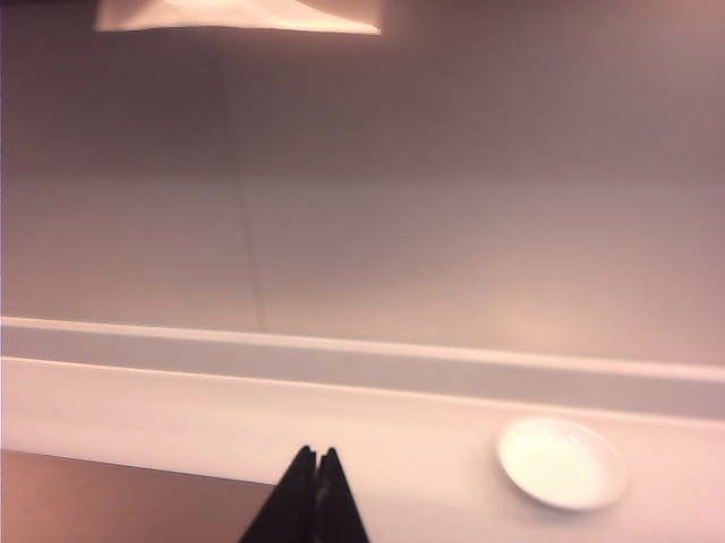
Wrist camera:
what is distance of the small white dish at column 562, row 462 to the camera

~0.460m

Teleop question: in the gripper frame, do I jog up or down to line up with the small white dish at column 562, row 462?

down

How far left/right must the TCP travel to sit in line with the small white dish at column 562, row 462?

right: 0.176m

